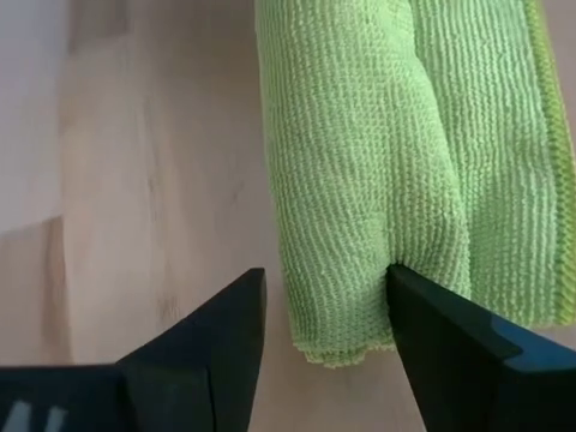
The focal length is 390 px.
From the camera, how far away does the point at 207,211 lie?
0.127 metres

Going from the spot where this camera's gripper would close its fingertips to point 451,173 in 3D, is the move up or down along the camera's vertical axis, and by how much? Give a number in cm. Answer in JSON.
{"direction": "up", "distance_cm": 3.0}

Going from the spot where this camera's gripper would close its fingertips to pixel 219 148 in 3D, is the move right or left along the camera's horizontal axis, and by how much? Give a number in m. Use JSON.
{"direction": "left", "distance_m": 0.034}

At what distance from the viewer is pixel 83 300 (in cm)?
13.2

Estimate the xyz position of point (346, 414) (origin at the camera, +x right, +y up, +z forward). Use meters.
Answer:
(0.016, -0.055, 0.106)

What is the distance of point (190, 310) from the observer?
0.401 feet

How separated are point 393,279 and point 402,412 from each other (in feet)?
0.119

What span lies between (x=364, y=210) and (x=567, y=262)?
2.10 inches

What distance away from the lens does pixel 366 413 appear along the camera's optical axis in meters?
0.105

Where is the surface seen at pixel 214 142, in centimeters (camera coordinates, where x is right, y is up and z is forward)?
(-2.5, 2.5, 13.0)

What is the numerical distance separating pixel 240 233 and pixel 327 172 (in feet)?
0.124

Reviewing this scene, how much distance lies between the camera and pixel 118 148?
13.9 centimetres

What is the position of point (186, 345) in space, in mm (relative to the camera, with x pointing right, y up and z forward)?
(-16, -21, 63)

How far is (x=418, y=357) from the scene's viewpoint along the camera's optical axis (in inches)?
3.40

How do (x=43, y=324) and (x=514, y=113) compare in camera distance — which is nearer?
(x=514, y=113)

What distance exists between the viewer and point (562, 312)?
0.097 metres

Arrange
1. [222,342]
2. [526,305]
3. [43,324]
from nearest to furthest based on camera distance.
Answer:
[222,342] < [526,305] < [43,324]

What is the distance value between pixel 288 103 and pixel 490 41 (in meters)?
0.061

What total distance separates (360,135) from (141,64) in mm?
92

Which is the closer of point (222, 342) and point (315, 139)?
point (222, 342)

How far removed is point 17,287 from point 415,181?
141 millimetres

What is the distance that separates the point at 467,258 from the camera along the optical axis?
10.1 centimetres

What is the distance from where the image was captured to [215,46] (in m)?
0.137

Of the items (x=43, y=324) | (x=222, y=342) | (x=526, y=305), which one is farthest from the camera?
(x=43, y=324)

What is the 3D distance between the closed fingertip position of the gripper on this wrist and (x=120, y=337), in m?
0.071

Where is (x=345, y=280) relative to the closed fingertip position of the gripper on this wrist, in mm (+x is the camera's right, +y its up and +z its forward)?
(3, 2, -9)

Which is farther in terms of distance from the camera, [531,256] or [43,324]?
[43,324]
